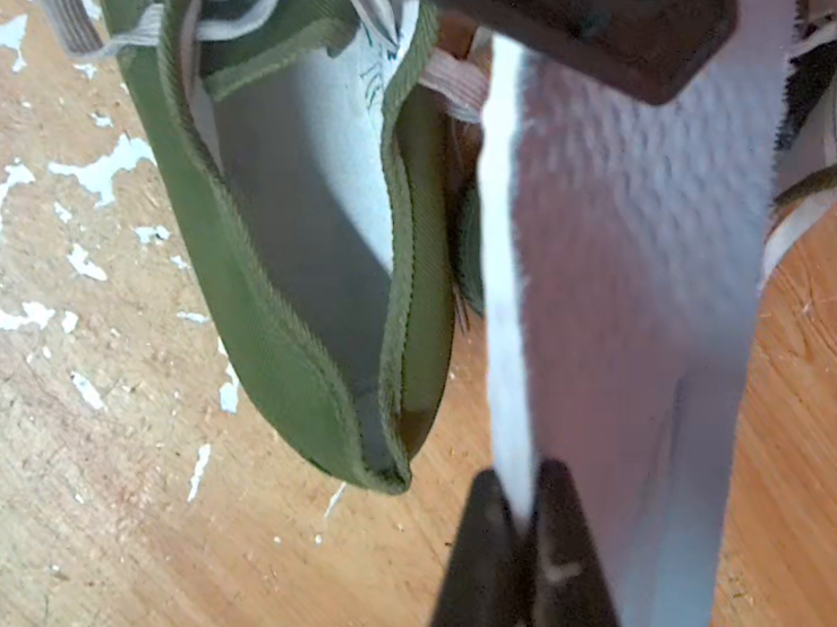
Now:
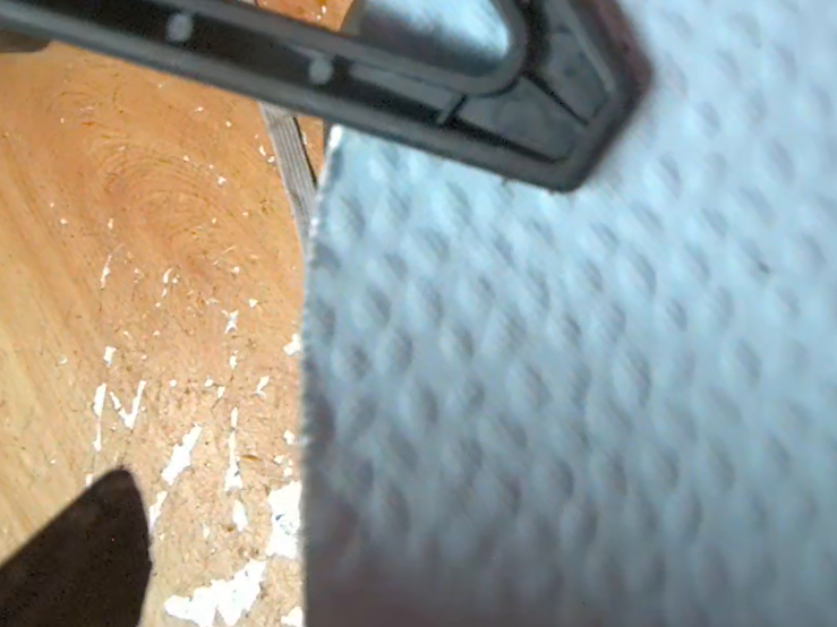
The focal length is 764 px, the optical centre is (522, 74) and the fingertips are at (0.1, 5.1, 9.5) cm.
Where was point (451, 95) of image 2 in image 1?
[604, 16]
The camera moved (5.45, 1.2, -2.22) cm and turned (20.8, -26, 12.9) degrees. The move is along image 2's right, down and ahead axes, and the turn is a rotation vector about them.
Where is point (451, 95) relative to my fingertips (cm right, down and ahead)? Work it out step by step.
Same point in image 1: (604, 16)
Lens distortion: small
Without the rotation = (604, 16) rotated by (-20.8, 26, -12.9) degrees = (1030, 250)
Shift in x = 1030 - 451 = 579 px
Pixels from centre = 1030 - 522 = 508 px
Depth = (focal length × move right - pixels from centre × move ahead) / shift = (764 × 5.45 - 508 × (-2.22)) / 579 = (4163.8 - (-1127.76)) / 579 = 5291.56 / 579 = 9.1 cm
Right of the camera = (x - centre x) × depth / focal length = (451 - 522) × 9.1 / 764 = -0.8 cm
Down from the camera = (y - centre y) × depth / focal length = (95 - 74) × 9.1 / 764 = 0.3 cm
Offset = (right, down, depth) - fingertips = (-0.8, 0.3, 9.1) - (0.1, 5.1, 9.5) = (-0.9, -4.8, -0.4) cm
Would closing now pinch that exact spot? no
